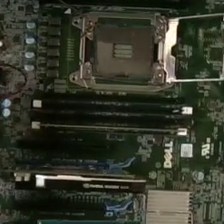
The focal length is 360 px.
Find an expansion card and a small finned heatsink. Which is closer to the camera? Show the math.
Expansion card: at (79, 180), depth ≈ 29.0 cm
Small finned heatsink: at (169, 211), depth ≈ 35.7 cm
Depths: 29.0 < 35.7
Closer: expansion card
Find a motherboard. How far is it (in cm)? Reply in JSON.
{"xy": [206, 170], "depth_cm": 36.1}
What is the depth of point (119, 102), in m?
0.35
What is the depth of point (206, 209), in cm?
36.1
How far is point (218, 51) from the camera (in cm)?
35.5
